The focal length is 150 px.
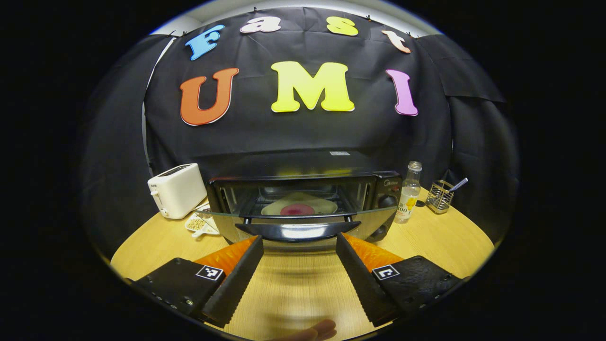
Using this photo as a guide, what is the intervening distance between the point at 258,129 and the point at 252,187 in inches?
16.15

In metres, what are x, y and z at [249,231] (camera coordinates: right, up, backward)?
(-0.057, -0.072, -0.148)

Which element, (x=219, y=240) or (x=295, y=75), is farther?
(x=295, y=75)

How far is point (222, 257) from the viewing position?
88 mm

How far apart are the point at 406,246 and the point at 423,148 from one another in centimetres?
61.0

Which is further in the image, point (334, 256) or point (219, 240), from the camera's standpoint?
point (219, 240)

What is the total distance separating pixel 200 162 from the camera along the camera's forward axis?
0.564 metres

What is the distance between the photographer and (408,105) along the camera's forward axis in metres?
0.509

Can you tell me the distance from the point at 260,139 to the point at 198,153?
30.2cm

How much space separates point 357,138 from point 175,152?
837 mm

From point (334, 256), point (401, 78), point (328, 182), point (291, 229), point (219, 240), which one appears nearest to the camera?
point (291, 229)

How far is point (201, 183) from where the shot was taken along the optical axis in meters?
0.514

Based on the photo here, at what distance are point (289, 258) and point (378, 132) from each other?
24.00 inches

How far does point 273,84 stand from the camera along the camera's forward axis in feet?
1.656

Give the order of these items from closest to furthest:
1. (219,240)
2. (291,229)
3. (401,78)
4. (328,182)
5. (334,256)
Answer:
(291,229) → (328,182) → (334,256) → (219,240) → (401,78)

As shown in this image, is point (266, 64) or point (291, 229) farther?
point (266, 64)

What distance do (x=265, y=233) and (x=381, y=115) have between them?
0.654m

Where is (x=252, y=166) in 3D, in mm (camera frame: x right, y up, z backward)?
(-94, 15, -283)

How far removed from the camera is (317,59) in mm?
476

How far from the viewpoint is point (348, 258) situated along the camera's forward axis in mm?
101

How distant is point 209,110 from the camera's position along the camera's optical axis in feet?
1.660

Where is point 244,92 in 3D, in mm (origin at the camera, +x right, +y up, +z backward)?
(-232, 378, -505)

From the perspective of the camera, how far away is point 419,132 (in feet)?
1.810
